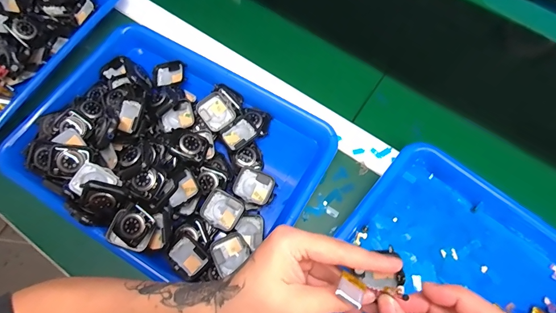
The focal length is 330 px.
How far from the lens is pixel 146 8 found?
1.611 feet

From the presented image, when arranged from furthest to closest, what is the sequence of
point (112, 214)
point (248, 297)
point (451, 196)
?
point (451, 196), point (112, 214), point (248, 297)

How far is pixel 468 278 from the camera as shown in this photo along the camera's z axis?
0.359m

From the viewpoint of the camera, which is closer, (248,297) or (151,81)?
(248,297)

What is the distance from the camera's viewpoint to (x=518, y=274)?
0.365m

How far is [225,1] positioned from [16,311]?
0.855m

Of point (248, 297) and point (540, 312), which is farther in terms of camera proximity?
point (540, 312)

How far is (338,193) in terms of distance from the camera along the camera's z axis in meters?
0.395

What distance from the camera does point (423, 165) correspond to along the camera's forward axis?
400 mm

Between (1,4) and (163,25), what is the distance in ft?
0.669

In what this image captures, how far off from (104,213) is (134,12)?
0.316 metres

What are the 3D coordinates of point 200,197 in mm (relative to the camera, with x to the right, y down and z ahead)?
(-85, 46, 357)

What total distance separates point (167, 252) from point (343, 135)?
0.832ft

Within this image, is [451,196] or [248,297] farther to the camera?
[451,196]

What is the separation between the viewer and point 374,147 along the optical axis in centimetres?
41.9

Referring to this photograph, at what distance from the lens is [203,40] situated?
529 mm

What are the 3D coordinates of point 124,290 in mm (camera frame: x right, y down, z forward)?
(-132, 116, 276)

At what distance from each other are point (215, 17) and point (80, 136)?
2.206 ft

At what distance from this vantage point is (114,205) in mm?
332

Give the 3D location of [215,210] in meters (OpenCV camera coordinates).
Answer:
(-0.070, 0.060, 0.364)

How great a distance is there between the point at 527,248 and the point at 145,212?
41.9 centimetres

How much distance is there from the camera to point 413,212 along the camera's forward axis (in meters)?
0.383

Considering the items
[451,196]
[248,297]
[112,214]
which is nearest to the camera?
[248,297]
